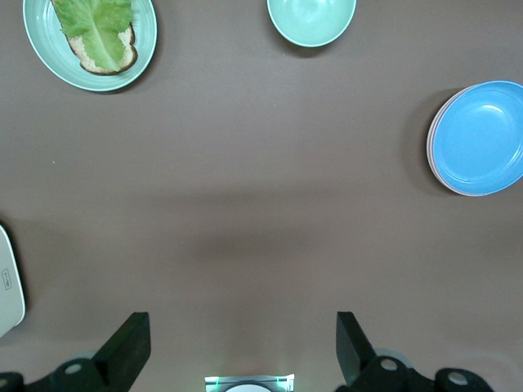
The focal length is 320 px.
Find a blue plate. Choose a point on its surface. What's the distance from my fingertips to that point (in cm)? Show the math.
Where the fingertips would meet: at (244, 319), depth ≈ 16.4 cm
Blue plate: at (478, 134), depth ≈ 57.3 cm
Ahead = object depth - fingertip depth = 57.3 - 16.4 = 40.9 cm
Right of the fingertips ≈ 40.1 cm
Down from the fingertips ≈ -18.1 cm
Distance = sqrt(ahead^2 + right^2 + down^2) = sqrt(40.9^2 + 40.1^2 + (-18.1)^2) = 60.1 cm
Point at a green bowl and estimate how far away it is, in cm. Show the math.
Location: (309, 24)
Edges: (274, 23), (349, 23)
Span in pixels = 349 - 274 = 75 px
Real span ≈ 11.4 cm
Depth = focal length * real span / span in pixels = 320 * 11.4 / 75 = 48.6 cm
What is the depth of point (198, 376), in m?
0.683
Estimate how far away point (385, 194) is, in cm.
60.1
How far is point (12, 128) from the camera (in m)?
0.543
